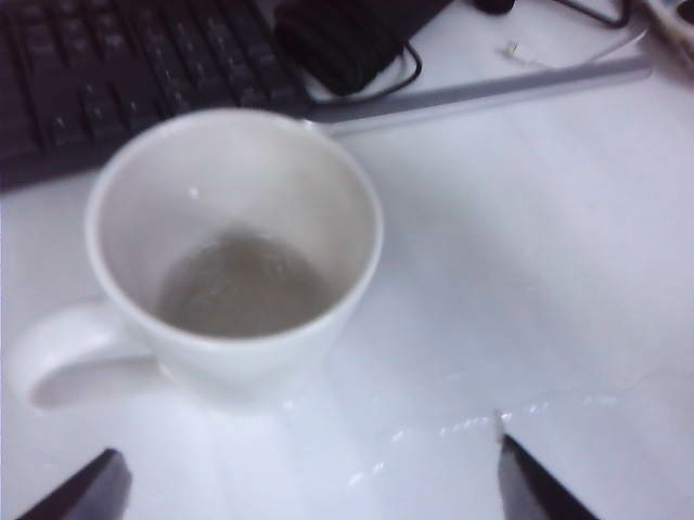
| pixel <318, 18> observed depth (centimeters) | 32 |
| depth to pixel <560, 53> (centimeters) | 41 |
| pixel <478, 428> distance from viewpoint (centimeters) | 26 |
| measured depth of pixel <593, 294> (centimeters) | 31 |
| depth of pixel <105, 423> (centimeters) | 23 |
